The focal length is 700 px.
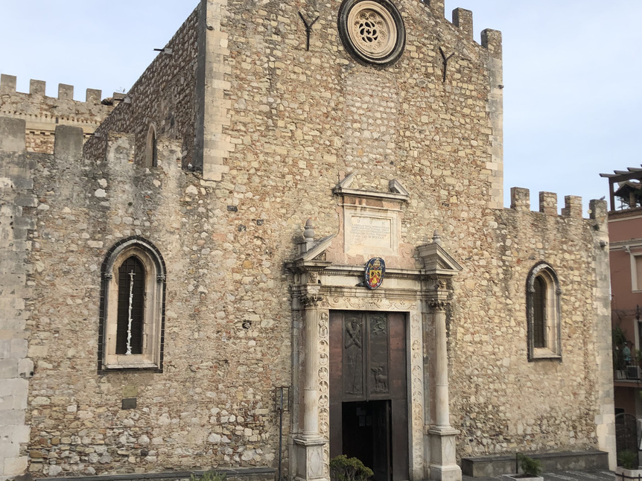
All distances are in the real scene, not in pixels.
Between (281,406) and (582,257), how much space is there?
911cm

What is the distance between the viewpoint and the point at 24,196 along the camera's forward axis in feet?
38.6

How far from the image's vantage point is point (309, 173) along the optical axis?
14.5m

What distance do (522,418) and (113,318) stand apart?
963 centimetres

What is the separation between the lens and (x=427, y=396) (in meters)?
15.0

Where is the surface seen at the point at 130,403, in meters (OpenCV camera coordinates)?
(-3.30, 2.84, 12.15)

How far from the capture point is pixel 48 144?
84.6 feet

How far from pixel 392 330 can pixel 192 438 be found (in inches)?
188

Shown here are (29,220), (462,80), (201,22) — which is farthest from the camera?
(462,80)

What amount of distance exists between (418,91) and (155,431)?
935 cm

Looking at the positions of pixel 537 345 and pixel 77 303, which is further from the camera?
pixel 537 345

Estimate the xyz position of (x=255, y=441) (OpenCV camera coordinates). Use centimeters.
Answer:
(-123, 380, 1317)

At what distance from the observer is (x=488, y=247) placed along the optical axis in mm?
16373

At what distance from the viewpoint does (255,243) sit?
13.7 meters

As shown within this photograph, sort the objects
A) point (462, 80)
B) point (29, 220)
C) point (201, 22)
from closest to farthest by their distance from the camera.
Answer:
point (29, 220) → point (201, 22) → point (462, 80)

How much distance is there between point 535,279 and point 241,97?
8.43 m

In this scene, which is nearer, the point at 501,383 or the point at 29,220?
the point at 29,220

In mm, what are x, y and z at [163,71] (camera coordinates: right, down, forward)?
(-3607, -3882, 16048)

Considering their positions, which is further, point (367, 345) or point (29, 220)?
point (367, 345)

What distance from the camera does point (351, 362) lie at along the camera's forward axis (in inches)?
564

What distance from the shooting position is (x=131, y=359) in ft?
40.7

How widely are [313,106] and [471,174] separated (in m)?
4.29

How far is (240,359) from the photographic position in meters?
13.2
